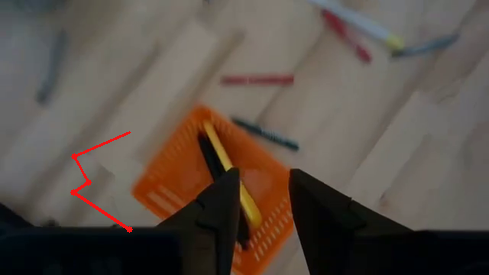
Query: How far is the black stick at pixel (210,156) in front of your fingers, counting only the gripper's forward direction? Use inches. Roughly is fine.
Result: approximately 6 inches
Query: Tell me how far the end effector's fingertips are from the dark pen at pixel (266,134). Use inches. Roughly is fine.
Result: approximately 7 inches
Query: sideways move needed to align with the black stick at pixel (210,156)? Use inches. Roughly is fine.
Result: left 2 inches
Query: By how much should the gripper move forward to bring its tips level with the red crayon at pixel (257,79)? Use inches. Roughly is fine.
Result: approximately 8 inches
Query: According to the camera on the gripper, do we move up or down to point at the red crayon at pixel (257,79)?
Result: up
